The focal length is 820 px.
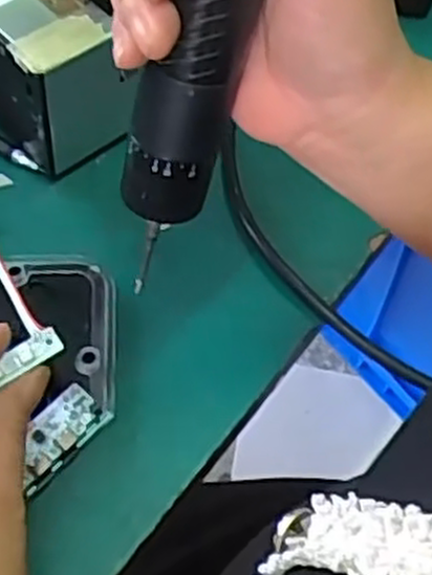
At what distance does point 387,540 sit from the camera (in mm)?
212

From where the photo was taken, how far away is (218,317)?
1.306 ft

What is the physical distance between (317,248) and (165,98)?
16.4 cm

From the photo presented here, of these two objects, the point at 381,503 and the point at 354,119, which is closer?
the point at 381,503

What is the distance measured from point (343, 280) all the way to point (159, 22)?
20.0 cm

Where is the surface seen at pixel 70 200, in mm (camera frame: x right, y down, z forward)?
(-77, -46, 427)

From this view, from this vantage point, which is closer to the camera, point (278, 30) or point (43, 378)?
point (278, 30)

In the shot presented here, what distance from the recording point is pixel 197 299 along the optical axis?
0.402 meters

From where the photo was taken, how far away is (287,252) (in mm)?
415

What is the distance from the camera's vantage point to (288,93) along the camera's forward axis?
0.276 m

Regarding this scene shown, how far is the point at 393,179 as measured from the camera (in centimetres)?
29.6

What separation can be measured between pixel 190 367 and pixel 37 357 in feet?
0.277

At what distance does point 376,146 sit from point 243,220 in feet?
0.463

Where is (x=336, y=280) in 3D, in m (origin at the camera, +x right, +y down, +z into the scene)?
(0.060, -0.004, 0.414)

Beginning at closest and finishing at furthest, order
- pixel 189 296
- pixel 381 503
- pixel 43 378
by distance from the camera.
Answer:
1. pixel 381 503
2. pixel 43 378
3. pixel 189 296

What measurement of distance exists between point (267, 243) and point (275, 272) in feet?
0.050

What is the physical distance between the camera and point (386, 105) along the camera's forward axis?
0.891ft

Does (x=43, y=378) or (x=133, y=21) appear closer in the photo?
(x=133, y=21)

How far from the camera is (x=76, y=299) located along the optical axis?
38.2 centimetres

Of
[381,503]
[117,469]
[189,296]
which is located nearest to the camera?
[381,503]

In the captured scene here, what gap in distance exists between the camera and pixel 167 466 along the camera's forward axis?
1.169ft

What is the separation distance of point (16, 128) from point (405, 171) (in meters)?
0.223

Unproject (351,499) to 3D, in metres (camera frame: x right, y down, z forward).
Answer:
(0.036, 0.055, 0.228)
